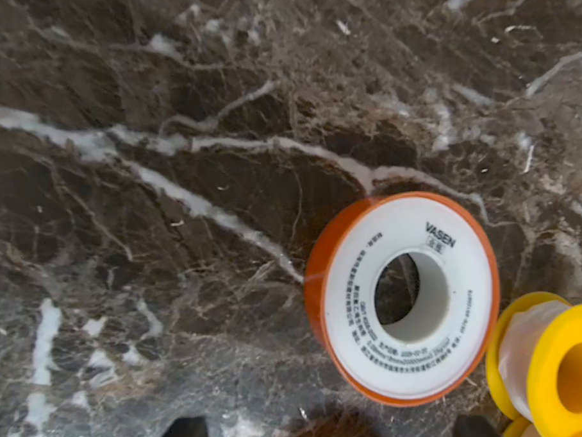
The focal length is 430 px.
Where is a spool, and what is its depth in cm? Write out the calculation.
Location: (411, 359)
Edges: (385, 197), (421, 403)
Size in the image = sqrt((421 - 385)^2 + (403 - 197)^2) = 209 px
Physical size: about 7.2 cm
Distance = focal length * physical size / size in the image = 430 * 7.2 / 209 = 14.8 cm
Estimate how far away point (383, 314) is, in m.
0.180
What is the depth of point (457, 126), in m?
0.190
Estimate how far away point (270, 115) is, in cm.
16.5
